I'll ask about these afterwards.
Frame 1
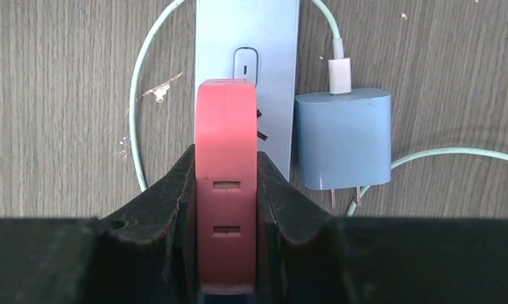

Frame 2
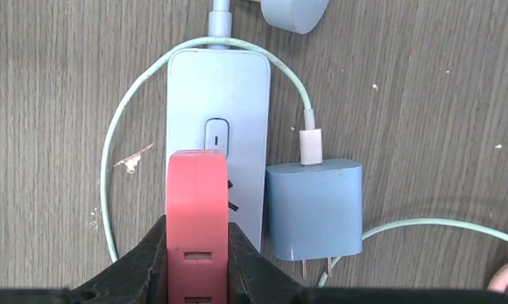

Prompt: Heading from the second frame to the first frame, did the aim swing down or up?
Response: down

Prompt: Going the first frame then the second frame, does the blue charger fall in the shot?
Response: yes

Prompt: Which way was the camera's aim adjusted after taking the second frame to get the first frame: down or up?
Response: down

